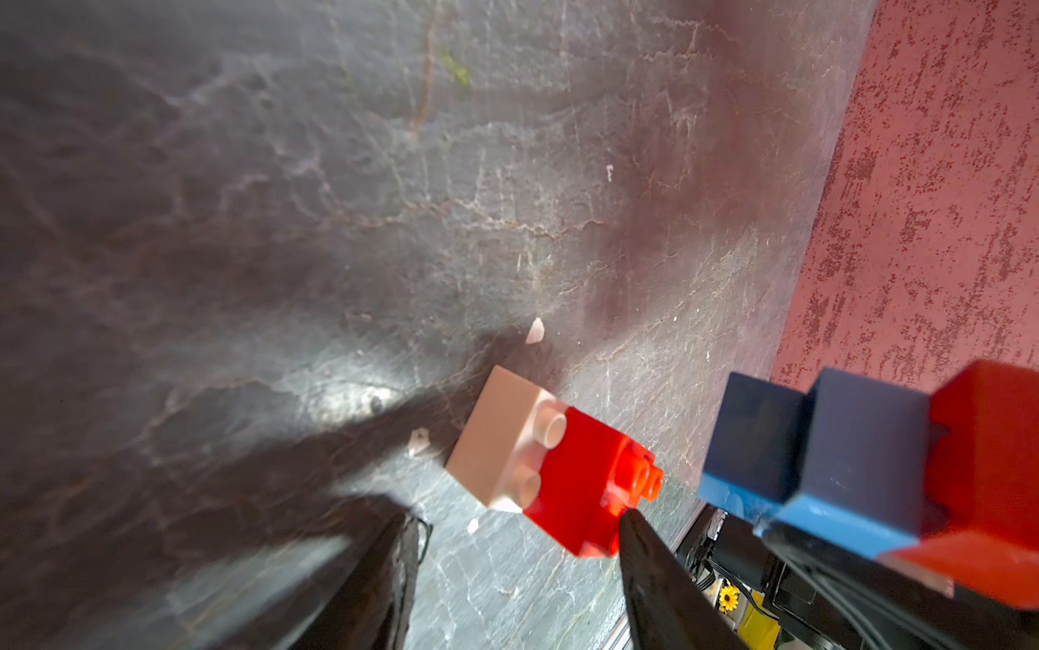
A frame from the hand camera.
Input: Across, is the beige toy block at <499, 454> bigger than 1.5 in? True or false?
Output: False
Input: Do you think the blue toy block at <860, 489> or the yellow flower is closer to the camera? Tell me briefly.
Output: Closer: the blue toy block
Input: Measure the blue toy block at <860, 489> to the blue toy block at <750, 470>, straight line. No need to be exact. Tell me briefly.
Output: Roughly 1 in in a straight line.
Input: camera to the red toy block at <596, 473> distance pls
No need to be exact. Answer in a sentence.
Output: The red toy block at <596, 473> sits about 4 in away.
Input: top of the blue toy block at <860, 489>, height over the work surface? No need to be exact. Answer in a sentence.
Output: It reaches 4 in.
